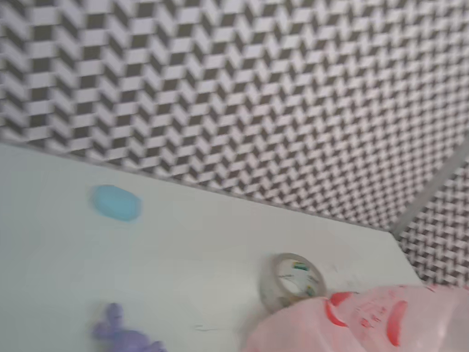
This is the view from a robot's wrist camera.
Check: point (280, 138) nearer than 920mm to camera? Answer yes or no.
Yes
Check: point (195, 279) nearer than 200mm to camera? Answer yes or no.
No
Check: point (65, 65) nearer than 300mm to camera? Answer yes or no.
No
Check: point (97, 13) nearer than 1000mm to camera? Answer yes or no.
Yes
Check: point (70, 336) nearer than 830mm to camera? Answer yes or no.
Yes
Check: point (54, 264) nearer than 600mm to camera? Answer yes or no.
Yes
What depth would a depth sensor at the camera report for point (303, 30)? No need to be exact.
542mm
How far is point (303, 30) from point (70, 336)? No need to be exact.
512mm
